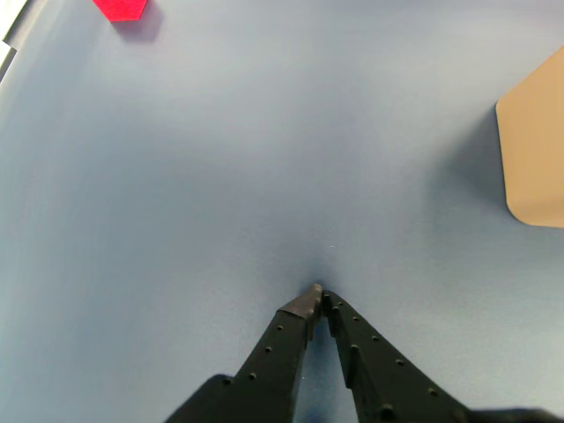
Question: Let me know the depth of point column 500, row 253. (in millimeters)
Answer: 124 millimeters

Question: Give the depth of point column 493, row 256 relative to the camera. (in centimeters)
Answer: 12.4 centimeters

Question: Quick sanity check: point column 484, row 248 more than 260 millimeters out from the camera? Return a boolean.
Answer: False

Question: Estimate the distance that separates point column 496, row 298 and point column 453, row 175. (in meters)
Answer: 0.074 meters

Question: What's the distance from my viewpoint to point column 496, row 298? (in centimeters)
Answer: 12.0 centimeters

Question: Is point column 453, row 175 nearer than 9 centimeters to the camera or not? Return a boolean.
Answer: False

